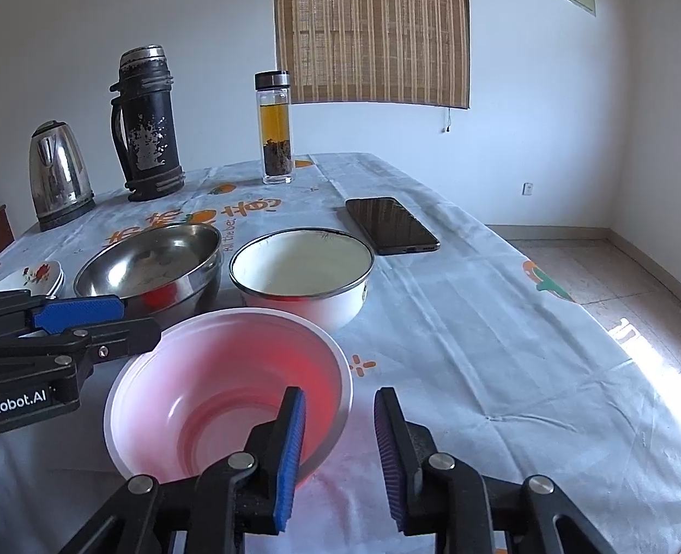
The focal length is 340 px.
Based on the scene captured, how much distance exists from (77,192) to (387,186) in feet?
2.241

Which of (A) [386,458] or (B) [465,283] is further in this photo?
(B) [465,283]

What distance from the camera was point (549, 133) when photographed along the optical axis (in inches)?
78.12

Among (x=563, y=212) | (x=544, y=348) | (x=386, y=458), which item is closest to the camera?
(x=386, y=458)

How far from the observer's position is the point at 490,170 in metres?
2.085

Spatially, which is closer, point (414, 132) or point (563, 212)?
point (414, 132)

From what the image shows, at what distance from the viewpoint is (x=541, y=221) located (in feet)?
7.670

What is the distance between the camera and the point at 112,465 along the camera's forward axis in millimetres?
137

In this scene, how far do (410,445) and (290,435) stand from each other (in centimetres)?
3.4

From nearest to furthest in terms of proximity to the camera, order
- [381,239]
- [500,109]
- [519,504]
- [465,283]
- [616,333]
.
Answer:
[519,504] → [465,283] → [381,239] → [616,333] → [500,109]

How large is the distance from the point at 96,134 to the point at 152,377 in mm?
2126

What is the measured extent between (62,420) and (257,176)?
0.604 metres

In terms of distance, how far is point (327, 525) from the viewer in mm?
122

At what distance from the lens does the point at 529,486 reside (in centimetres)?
6.0

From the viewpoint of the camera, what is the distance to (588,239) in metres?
2.495

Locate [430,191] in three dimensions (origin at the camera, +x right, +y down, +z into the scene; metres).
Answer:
(0.154, -0.149, 0.550)

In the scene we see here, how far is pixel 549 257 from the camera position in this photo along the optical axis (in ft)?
6.998

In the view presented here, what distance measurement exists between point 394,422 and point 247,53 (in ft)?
6.466

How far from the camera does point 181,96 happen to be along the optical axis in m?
1.531

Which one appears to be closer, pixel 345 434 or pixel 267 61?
pixel 345 434

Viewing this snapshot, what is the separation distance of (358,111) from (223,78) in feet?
2.619

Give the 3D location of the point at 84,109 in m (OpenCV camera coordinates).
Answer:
(-1.509, -1.055, 1.382)

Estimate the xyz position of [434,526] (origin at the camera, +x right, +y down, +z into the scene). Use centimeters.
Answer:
(2.2, 5.7, 5.9)
